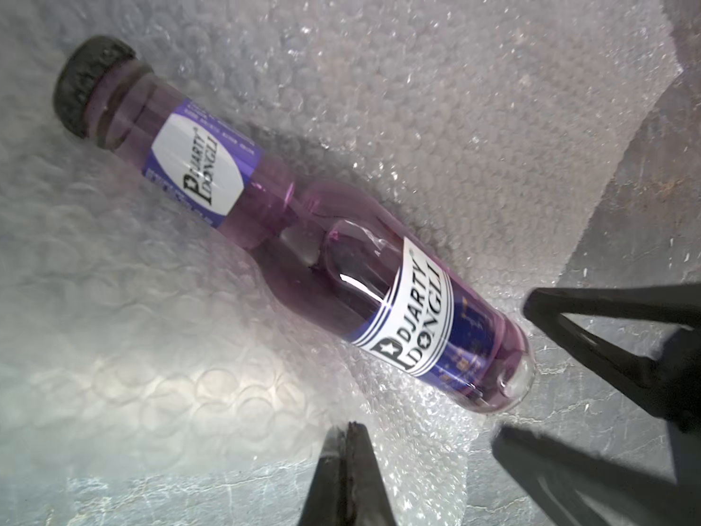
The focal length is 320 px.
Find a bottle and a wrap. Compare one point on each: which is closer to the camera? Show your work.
Bottle: pixel (311, 245), depth ≈ 10.3 cm
Wrap: pixel (434, 122), depth ≈ 17.9 cm
Comparison: 10.3 < 17.9
Closer: bottle
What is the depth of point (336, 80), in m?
0.152
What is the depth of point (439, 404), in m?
0.216
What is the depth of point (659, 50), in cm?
27.2
